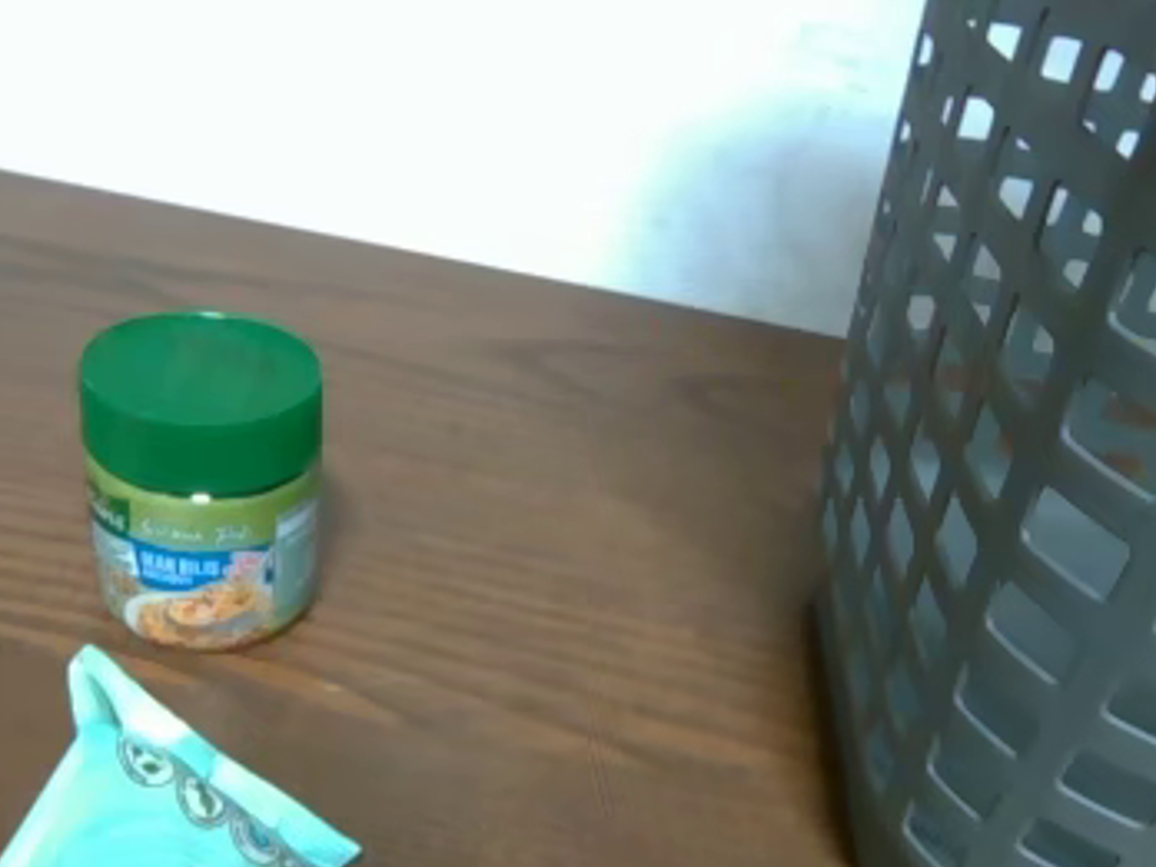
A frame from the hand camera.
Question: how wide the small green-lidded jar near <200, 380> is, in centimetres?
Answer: 6.2 centimetres

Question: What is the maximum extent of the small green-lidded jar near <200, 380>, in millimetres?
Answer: 99 millimetres

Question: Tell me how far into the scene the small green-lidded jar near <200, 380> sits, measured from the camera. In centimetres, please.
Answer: 29.7 centimetres

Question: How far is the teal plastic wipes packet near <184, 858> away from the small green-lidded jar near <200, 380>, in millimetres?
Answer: 136 millimetres

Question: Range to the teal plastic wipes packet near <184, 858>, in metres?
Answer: 0.224 metres

